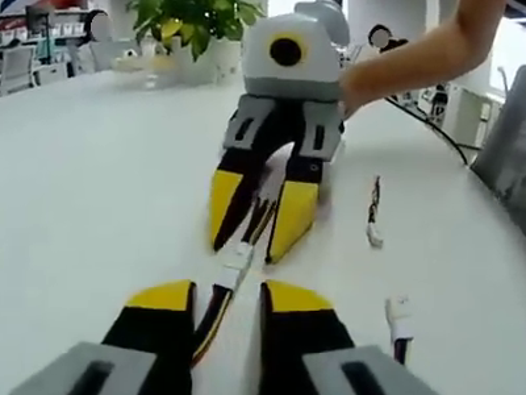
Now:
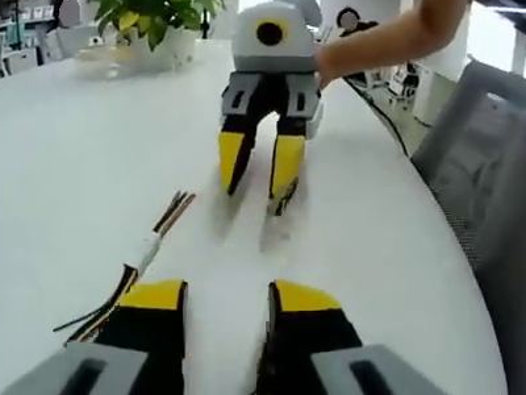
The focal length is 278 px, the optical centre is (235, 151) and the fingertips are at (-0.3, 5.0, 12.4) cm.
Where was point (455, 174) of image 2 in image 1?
[512, 178]
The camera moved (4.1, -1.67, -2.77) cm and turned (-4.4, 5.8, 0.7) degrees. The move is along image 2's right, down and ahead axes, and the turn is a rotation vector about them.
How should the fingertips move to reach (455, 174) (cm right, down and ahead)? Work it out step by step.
Same point in image 1: (512, 178)
Lens distortion: too large to triangulate
Depth ≈ 22.9 cm
Right of the camera ≈ 23.8 cm
Down from the camera ≈ 2.4 cm
Offset = (right, down, depth) - fingertips = (23.8, 2.4, 22.9) - (-0.3, 5.0, 12.4) = (24.1, -2.6, 10.5) cm
If I closed now, would that point be between the fingertips? no
